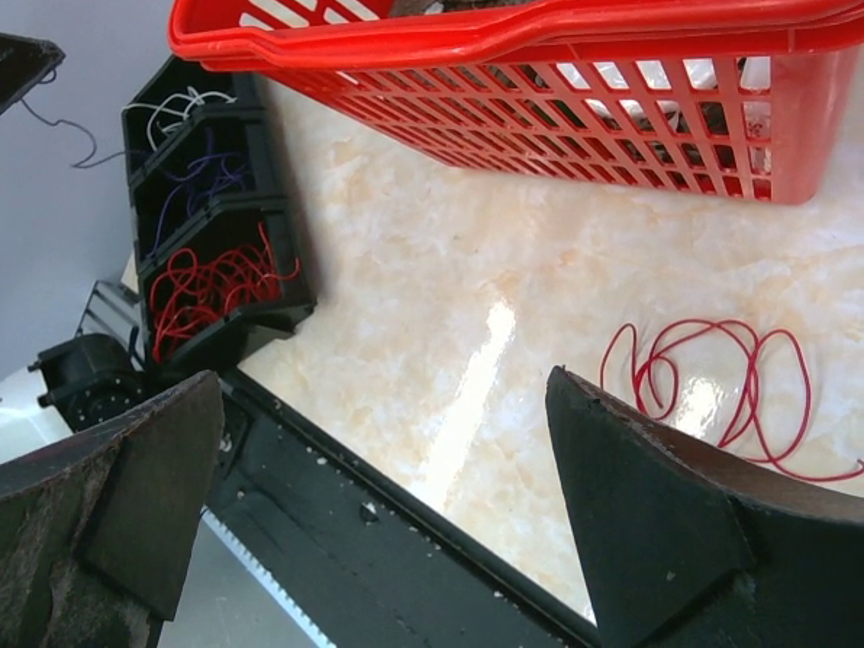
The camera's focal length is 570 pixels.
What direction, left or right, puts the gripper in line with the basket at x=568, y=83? Right
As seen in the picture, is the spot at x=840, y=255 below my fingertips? No
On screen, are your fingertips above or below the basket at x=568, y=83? Below
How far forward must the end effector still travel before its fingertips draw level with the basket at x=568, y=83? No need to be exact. 5 inches
